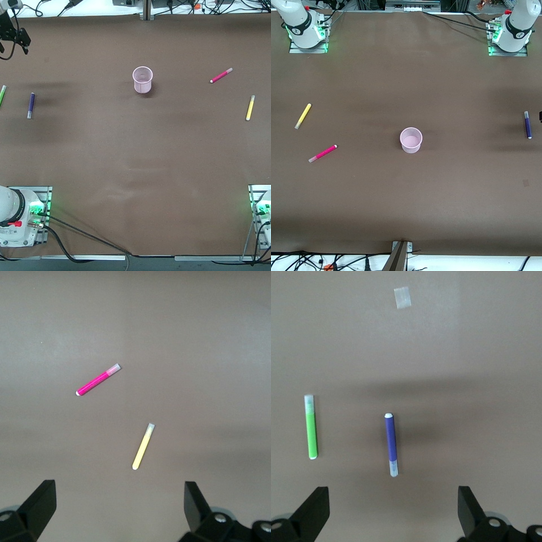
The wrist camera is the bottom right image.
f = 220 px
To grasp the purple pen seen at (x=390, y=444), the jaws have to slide left.
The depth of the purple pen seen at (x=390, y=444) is 42 centimeters.
